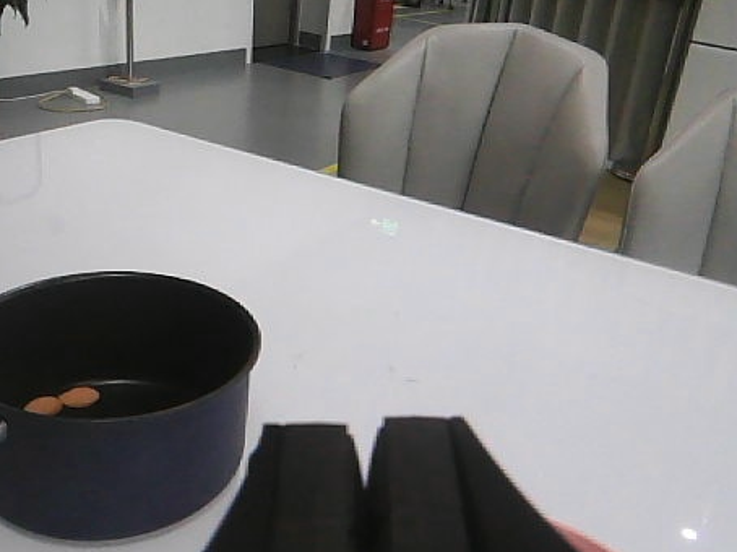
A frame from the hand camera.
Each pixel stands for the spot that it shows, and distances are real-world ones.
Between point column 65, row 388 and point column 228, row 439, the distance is 0.155 metres.
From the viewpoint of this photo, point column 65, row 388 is 0.541 metres away.
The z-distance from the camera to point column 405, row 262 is 0.825 metres.
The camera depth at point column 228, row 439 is 0.452 metres.
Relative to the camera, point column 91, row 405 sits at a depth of 0.535 metres.
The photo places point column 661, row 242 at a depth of 1.240 metres.
